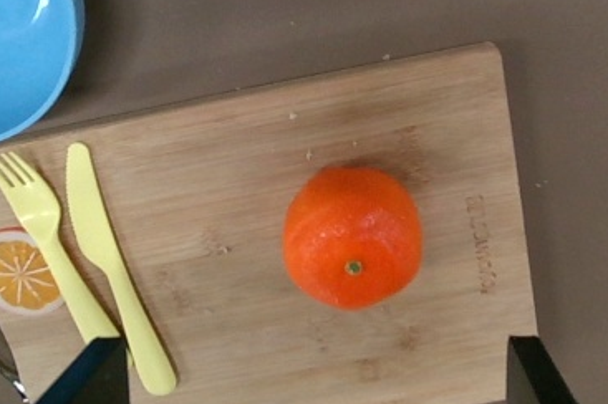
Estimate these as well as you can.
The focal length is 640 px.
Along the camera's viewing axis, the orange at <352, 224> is 31.1 cm out.
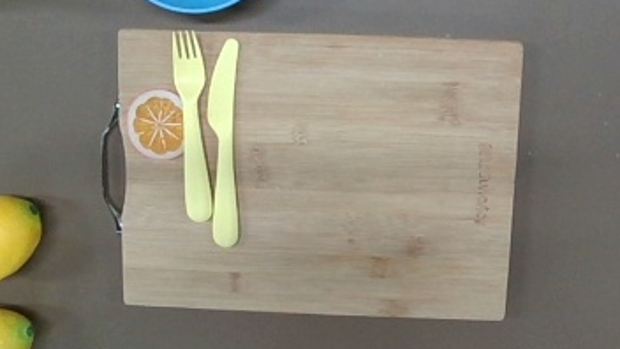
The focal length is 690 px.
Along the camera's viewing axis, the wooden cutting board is 56.1 cm out.
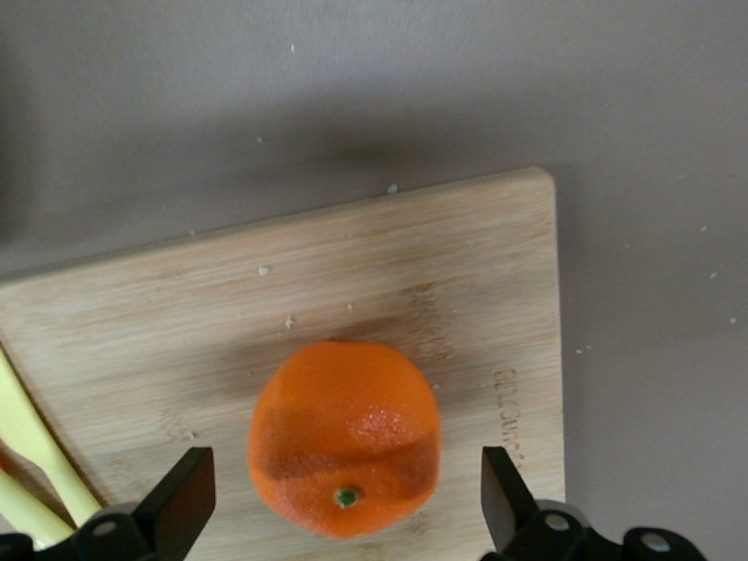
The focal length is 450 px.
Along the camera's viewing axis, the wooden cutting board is 18.9 cm out.
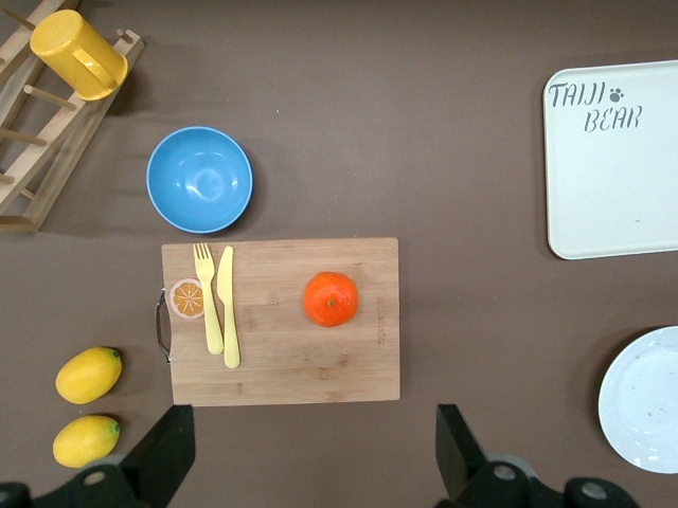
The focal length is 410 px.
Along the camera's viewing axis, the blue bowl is 55.7 cm out.
